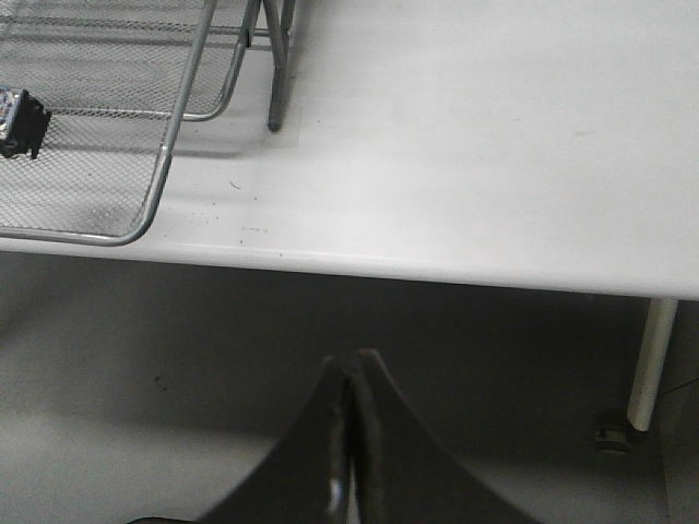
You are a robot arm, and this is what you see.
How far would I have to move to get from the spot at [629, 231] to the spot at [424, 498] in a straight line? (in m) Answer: 0.373 m
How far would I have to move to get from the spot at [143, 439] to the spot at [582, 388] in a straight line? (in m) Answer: 0.849 m
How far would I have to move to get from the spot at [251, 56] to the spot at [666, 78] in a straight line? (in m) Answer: 0.345 m
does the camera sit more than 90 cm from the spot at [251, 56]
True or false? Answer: False
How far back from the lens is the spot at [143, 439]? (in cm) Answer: 106.4 cm
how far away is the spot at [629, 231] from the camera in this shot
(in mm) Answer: 381 mm
